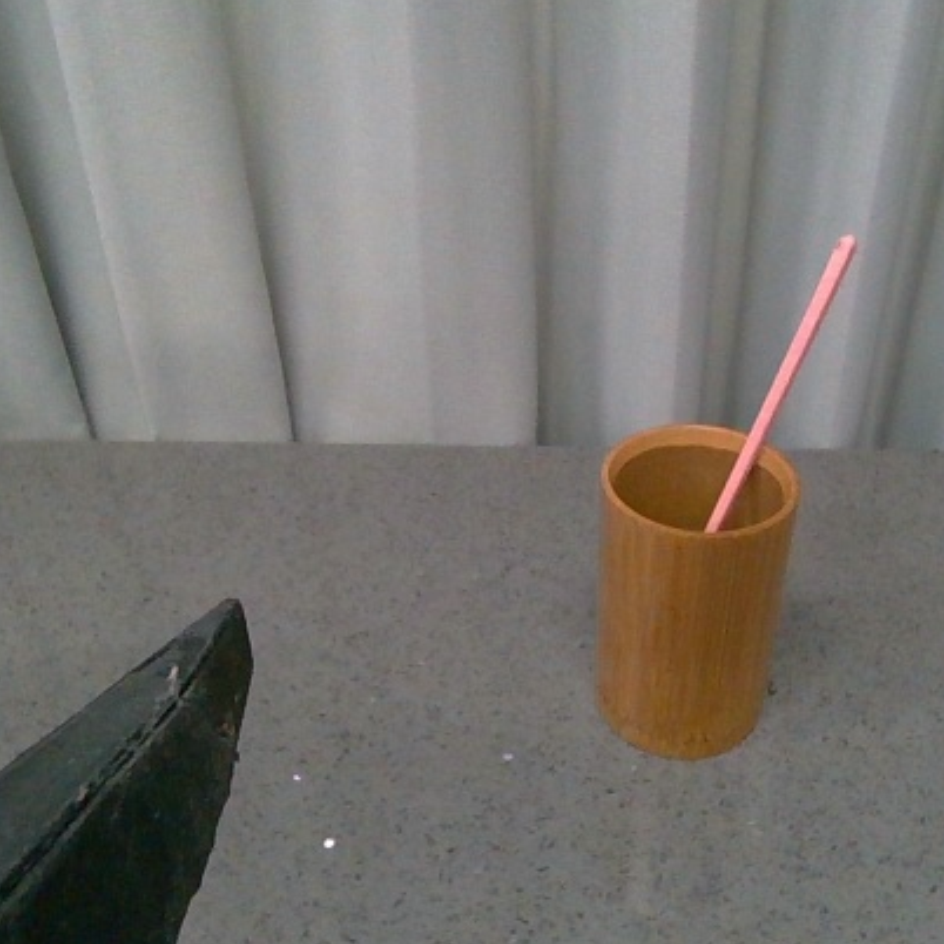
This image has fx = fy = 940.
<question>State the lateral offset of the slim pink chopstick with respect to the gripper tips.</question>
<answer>right 0.117 m</answer>
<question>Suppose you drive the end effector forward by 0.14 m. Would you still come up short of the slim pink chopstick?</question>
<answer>yes</answer>
